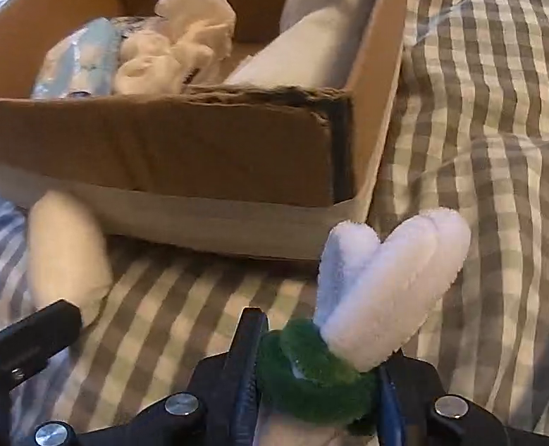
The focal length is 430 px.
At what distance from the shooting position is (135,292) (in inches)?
7.49

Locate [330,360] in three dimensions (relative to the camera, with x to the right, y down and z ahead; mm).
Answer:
(11, 29, 88)

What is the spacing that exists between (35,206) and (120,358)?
0.07m

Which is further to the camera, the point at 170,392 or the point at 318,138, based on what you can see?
the point at 170,392

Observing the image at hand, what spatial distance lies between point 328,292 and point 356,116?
2.05 inches

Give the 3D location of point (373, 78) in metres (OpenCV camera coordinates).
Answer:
(0.032, -0.048, 0.135)

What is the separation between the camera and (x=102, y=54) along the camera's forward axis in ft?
0.63

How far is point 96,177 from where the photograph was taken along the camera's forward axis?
0.16m

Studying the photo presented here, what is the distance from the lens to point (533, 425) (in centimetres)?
11.9

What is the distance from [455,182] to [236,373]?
147 millimetres

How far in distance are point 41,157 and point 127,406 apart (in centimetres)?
10.8

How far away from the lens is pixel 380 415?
0.286ft

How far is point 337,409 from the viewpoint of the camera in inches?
3.41

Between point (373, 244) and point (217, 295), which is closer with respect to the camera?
point (373, 244)

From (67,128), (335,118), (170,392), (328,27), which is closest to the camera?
(335,118)

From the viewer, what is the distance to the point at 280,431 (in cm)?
9.3

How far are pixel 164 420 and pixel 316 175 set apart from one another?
8.5cm

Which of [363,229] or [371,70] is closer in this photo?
[363,229]

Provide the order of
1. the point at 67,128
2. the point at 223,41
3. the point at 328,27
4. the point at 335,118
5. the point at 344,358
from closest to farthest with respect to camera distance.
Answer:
the point at 344,358, the point at 335,118, the point at 67,128, the point at 328,27, the point at 223,41

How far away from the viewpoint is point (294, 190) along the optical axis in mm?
141

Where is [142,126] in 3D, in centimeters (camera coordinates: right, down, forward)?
(-4.1, -3.0, 12.9)

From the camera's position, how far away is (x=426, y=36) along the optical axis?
25.4cm

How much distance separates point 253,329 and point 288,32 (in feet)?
0.50
